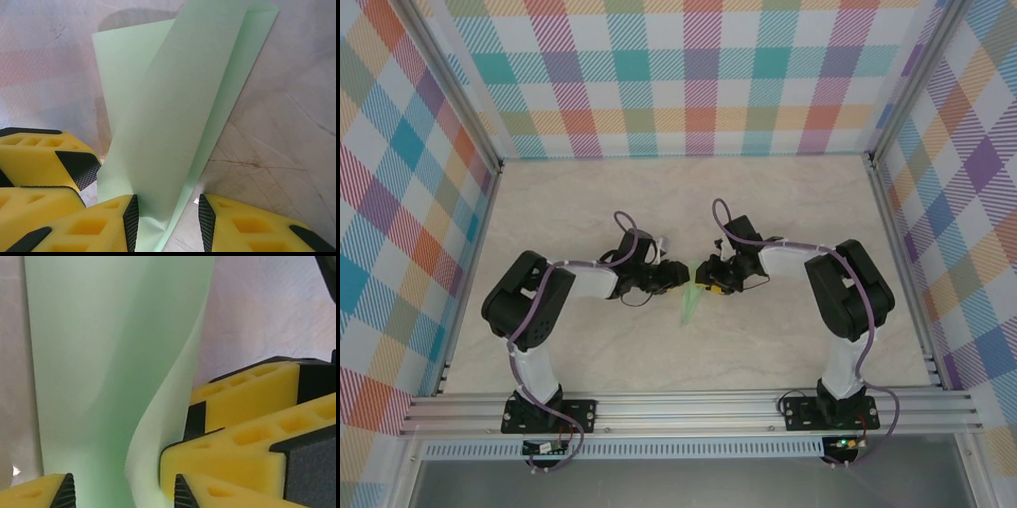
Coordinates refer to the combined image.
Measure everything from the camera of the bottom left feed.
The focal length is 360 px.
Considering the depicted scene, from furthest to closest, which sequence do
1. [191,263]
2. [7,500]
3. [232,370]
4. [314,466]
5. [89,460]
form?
[232,370] → [191,263] → [89,460] → [314,466] → [7,500]

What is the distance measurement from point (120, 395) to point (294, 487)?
5.8cm

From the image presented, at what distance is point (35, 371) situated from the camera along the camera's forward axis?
0.308ft

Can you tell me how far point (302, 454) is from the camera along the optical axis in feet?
0.31

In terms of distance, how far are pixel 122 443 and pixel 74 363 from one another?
3.8 centimetres

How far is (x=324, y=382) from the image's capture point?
154 mm

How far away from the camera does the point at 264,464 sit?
0.307ft

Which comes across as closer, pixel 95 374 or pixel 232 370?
pixel 95 374

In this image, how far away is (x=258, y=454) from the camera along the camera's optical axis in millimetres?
96

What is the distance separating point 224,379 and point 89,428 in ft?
0.24

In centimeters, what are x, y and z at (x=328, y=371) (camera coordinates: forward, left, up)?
(15.4, -6.4, 0.5)

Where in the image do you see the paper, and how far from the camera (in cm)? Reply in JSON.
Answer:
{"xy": [99, 335], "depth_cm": 11.0}

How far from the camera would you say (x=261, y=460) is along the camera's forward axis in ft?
0.31

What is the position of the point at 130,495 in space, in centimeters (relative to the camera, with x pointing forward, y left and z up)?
(13.7, 1.4, -4.2)

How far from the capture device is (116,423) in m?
0.12

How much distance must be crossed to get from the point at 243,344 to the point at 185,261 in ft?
0.27

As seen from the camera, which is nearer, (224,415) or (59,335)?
(59,335)

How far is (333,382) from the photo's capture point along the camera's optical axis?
0.509 feet
